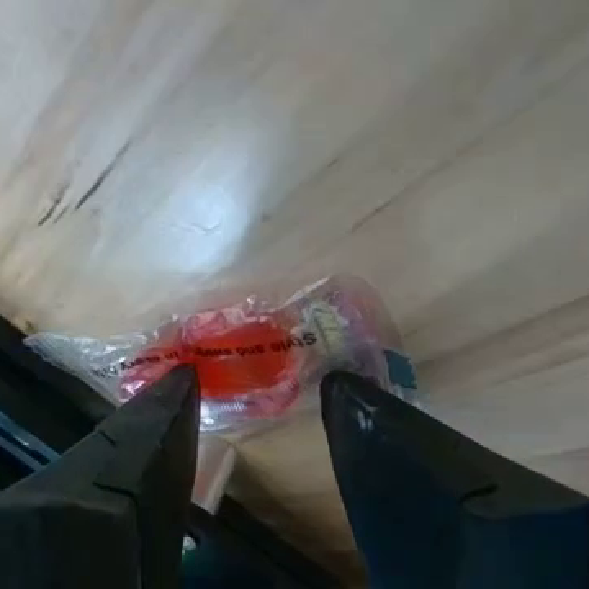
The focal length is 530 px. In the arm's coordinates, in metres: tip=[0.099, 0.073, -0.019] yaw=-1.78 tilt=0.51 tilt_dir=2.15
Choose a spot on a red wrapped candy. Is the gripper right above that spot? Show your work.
Red wrapped candy: at (246, 354)
Going straight down, the gripper lands at: (275, 387)
Offset right in the picture ≈ -0.007 m
Offset up in the picture ≈ 0.008 m
Picture right, in the arm's axes = (cos(yaw), sin(yaw)) = (cos(-1.78), sin(-1.78)) = (-0.208, -0.978)
Picture up, in the arm's axes = (-sin(yaw), cos(yaw)) = (0.978, -0.208)
Move = offset right * picture right + offset up * picture up = -0.007 * (-0.208, -0.978) + 0.008 * (0.978, -0.208) = (0.009, 0.005) m
Goal = tip + move = (0.099, 0.073) + (0.009, 0.005) = (0.108, 0.078) m
Distance to move = sqrt(0.009^2 + 0.005^2) = 0.010 m
Lined up (within 0.02 m)? 0.010 < 0.02, so yes
